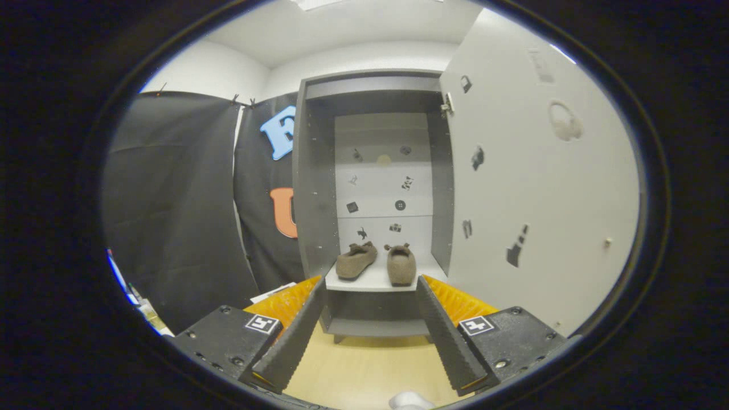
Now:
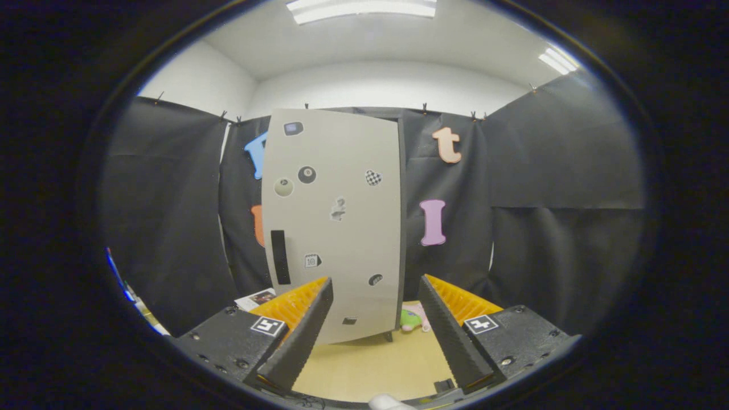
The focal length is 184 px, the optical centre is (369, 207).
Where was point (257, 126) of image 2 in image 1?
[273, 105]
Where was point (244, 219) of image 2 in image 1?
[262, 205]
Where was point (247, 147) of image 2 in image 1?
[263, 127]
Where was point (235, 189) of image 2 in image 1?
[252, 173]
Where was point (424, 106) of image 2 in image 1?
hidden
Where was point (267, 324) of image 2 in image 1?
on the gripper
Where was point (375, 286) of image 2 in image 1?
hidden
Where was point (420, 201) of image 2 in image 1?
hidden
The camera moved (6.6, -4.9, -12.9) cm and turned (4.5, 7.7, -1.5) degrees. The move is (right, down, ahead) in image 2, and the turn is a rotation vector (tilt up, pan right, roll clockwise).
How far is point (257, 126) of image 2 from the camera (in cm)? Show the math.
Match in image 1: (273, 105)
Lens distortion: too large to triangulate
Depth by eye ≈ 102.4 cm
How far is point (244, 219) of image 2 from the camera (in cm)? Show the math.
Match in image 1: (262, 205)
Lens distortion: too large to triangulate
Depth by eye ≈ 94.1 cm
